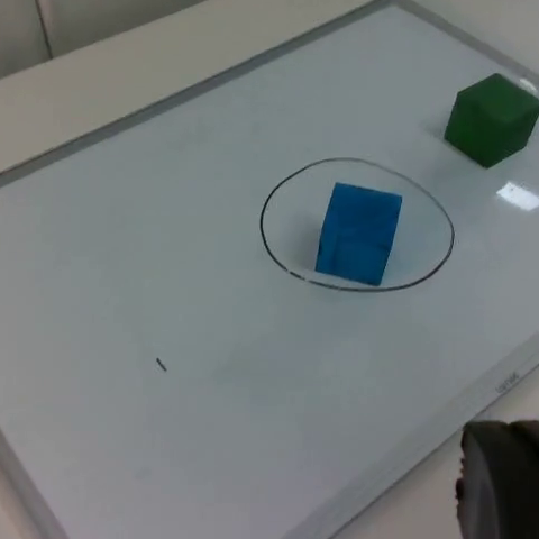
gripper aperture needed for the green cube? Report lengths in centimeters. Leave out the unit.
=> 7.3
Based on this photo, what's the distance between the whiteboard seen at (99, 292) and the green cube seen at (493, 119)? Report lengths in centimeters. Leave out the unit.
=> 33.6
